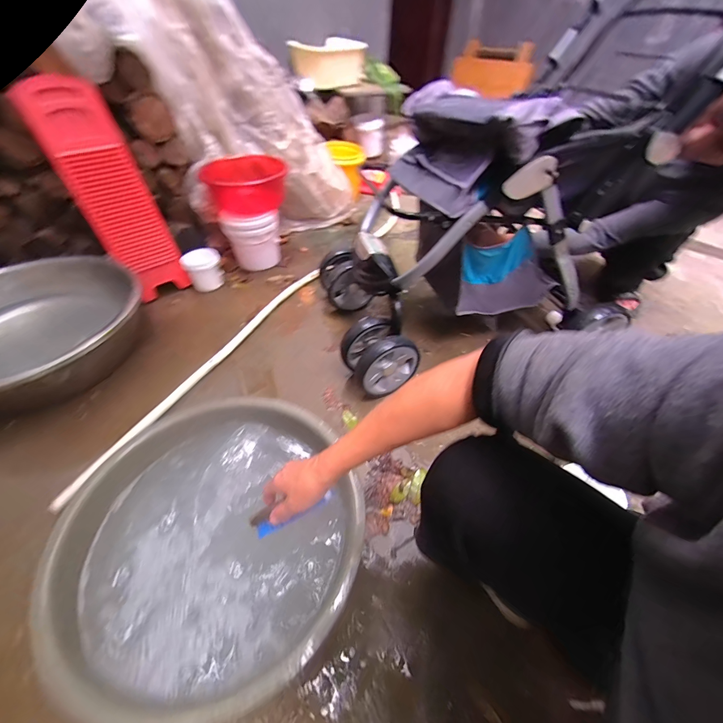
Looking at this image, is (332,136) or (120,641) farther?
(332,136)

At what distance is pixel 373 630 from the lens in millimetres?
581

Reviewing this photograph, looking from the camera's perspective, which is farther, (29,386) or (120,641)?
(29,386)

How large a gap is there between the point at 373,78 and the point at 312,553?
88.58 inches

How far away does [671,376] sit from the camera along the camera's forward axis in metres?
0.185

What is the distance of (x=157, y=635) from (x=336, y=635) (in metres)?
0.286

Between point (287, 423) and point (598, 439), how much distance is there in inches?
23.19

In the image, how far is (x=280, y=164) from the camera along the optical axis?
53.83 inches

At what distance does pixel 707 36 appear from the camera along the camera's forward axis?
0.659 meters

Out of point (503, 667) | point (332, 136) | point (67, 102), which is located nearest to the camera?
point (503, 667)

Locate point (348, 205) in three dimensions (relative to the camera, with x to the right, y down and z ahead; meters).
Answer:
(-0.061, -0.759, 1.620)

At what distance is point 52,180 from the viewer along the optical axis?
1.106 meters

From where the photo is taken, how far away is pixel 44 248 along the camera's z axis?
118.9 centimetres

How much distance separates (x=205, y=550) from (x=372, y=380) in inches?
21.23

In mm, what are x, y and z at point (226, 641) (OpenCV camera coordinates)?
(-202, 420, 480)

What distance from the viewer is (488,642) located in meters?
0.575

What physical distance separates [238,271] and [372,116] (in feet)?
4.364

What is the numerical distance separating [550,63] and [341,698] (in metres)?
1.468

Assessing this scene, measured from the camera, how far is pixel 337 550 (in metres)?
0.578

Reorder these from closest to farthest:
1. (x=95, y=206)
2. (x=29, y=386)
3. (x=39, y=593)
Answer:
(x=39, y=593) < (x=29, y=386) < (x=95, y=206)

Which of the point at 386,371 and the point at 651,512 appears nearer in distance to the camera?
the point at 651,512

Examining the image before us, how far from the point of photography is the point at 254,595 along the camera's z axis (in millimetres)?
532

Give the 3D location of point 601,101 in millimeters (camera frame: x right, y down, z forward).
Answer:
(570, -614, 784)
